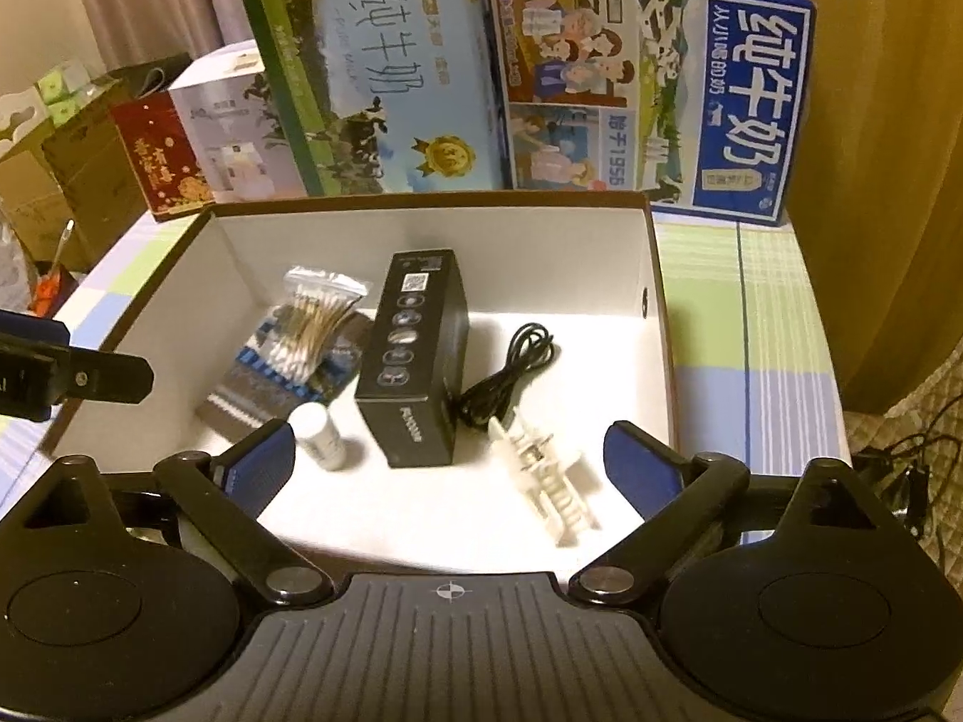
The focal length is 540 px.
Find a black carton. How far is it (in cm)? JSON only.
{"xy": [414, 356], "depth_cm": 30.3}
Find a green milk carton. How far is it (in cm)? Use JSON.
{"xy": [374, 69], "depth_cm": 42.8}
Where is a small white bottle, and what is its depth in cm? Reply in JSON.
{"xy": [323, 439], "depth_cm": 32.0}
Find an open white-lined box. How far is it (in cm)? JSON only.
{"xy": [424, 226], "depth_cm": 37.3}
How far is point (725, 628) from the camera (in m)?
0.045
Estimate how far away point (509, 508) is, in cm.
30.8
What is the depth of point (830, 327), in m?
0.634
